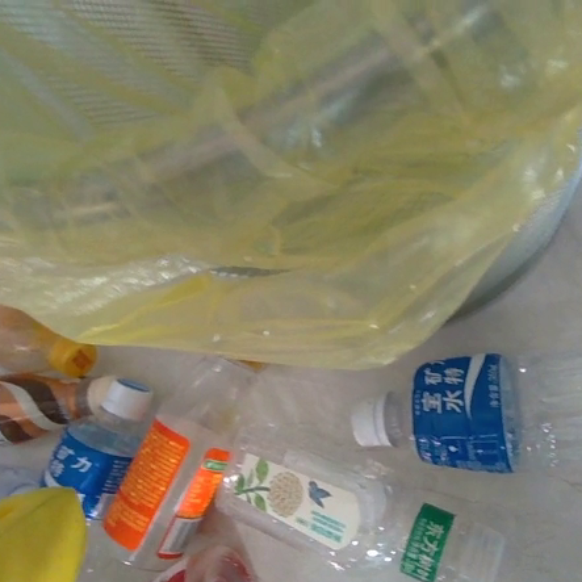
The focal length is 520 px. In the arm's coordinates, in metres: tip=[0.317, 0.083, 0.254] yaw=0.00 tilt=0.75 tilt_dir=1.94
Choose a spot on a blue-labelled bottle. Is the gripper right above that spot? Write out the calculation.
Blue-labelled bottle: pixel (478, 413)
Going straight down, the gripper lands at: (456, 464)
Offset right in the picture ≈ 0.013 m
Offset up in the picture ≈ 0.026 m
Picture right, in the arm's axes = (cos(yaw), sin(yaw)) = (cos(0.00), sin(0.00)) = (1.000, 0.000)
Picture up, in the arm's axes = (-sin(yaw), cos(yaw)) = (0.000, 1.000)
Move = offset right × picture right + offset up × picture up = 0.013 × (1.000, 0.000) + 0.026 × (0.000, 1.000) = (0.013, 0.026) m
Target = tip + move = (0.317, 0.083) + (0.013, 0.026) = (0.330, 0.109) m
Length of the move = √(0.013² + 0.026²) = 0.029 m
Lined up (within 0.02 m)? 0.029 ≥ 0.02, so no
